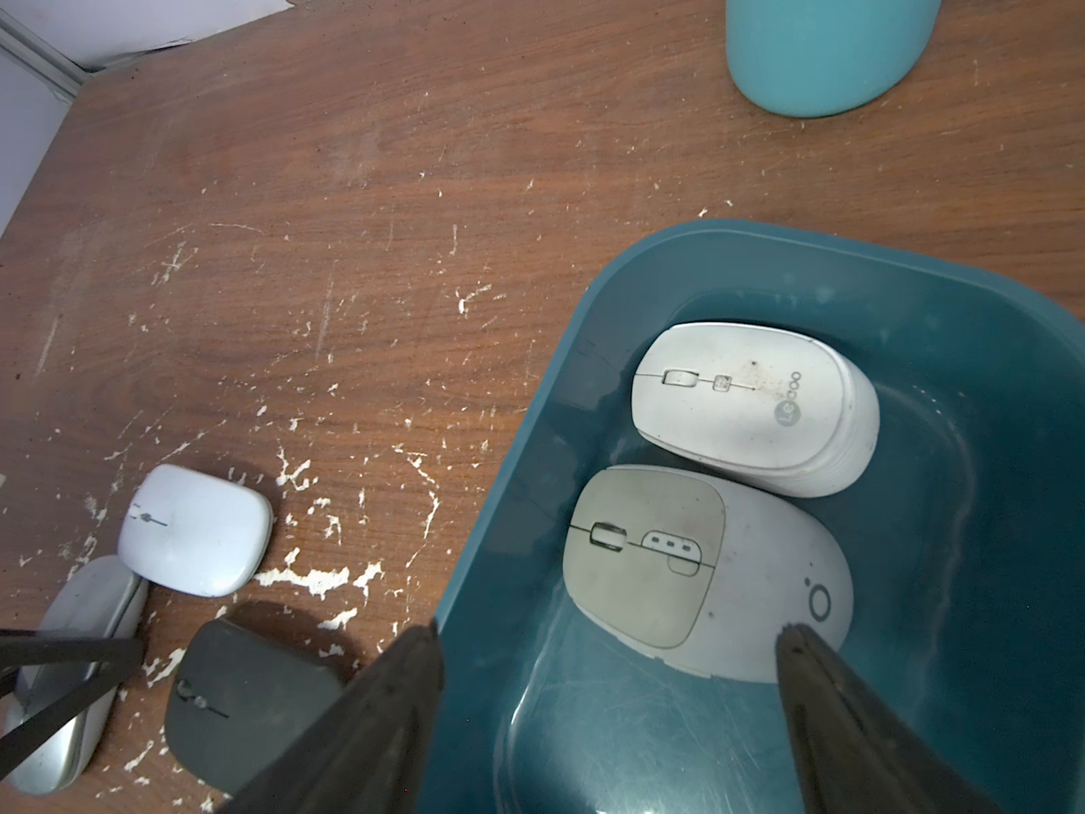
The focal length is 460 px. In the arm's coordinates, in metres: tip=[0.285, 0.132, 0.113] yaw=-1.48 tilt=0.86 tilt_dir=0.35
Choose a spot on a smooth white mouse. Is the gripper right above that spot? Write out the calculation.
Smooth white mouse: pixel (700, 564)
Where the gripper would land: (656, 629)
Gap right in the picture ≈ 0.016 m
Gap up in the picture ≈ 0.020 m
Picture right, in the arm's axes = (cos(yaw), sin(yaw)) = (cos(-1.48), sin(-1.48)) = (0.091, -0.996)
Picture up, in the arm's axes = (-sin(yaw), cos(yaw)) = (0.996, 0.091)
Move = gap right · picture right + gap up · picture up = 0.016 · (0.091, -0.996) + 0.020 · (0.996, 0.091) = (0.021, -0.014) m
Target = tip + move = (0.285, 0.132) + (0.021, -0.014) = (0.306, 0.118) m
Length of the move = √(0.021² + (-0.014)²) = 0.025 m
Lined up (within 0.02 m)? 0.025 ≥ 0.02, so no
